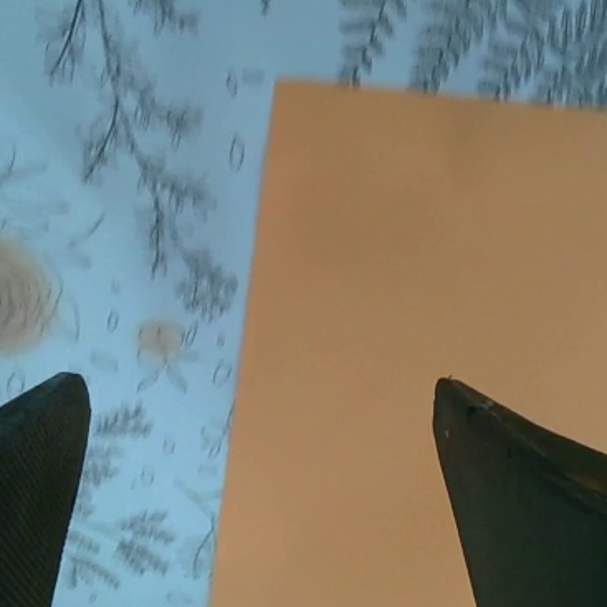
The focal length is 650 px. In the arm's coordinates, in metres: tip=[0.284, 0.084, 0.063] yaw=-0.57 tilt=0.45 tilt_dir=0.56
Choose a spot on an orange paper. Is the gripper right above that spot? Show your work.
Orange paper: at (584, 265)
Where the gripper would land: (226, 296)
Error right in the picture ≈ 0.117 m
Error up in the picture ≈ 0.001 m
Picture right, in the arm's axes = (cos(yaw), sin(yaw)) = (cos(-0.57), sin(-0.57)) = (0.842, -0.540)
Picture up, in the arm's axes = (-sin(yaw), cos(yaw)) = (0.540, 0.842)
Move = error right * picture right + error up * picture up = 0.117 * (0.842, -0.540) + 0.001 * (0.540, 0.842) = (0.099, -0.062) m
New position = tip + move = (0.284, 0.084) + (0.099, -0.062) = (0.383, 0.022) m
Length of the move = sqrt(0.099^2 + (-0.062)^2) = 0.117 m
Lined up (within 0.02 m)? 0.117 >= 0.02, so no
